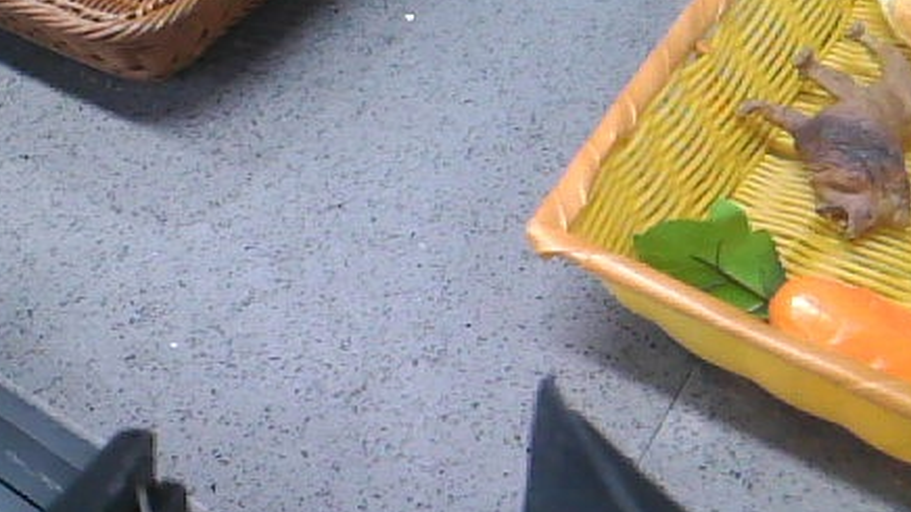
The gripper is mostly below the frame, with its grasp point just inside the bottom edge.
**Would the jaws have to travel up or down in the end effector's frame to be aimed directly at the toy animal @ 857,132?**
It's down.

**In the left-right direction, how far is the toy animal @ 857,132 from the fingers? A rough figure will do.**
Looks like 20 centimetres to the right.

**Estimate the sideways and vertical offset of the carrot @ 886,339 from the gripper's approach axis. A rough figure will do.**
It's 18 centimetres to the right and 9 centimetres down in the gripper's frame.

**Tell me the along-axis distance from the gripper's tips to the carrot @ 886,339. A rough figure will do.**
About 21 centimetres.

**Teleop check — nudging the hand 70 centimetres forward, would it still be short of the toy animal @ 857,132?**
no

